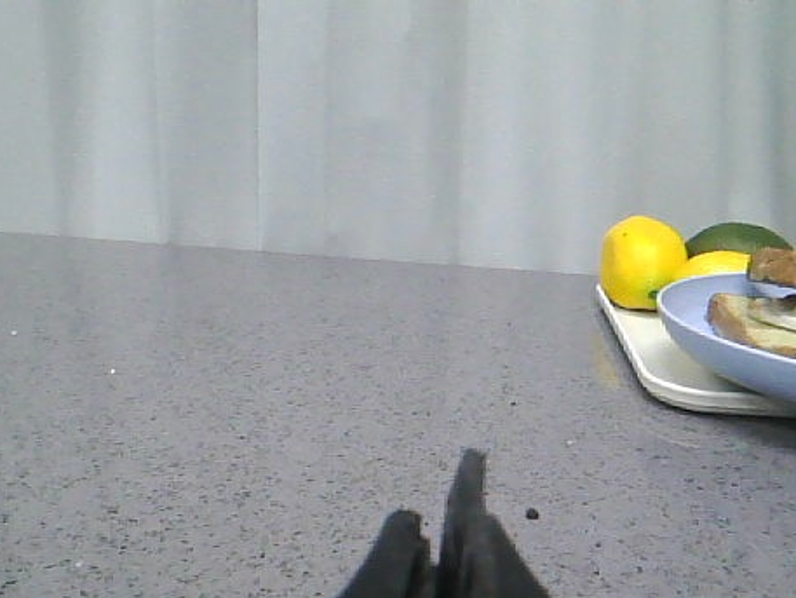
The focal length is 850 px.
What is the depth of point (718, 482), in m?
0.379
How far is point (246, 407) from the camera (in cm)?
43.5
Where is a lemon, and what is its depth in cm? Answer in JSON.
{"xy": [645, 248], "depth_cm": 62.5}
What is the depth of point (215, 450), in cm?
38.5
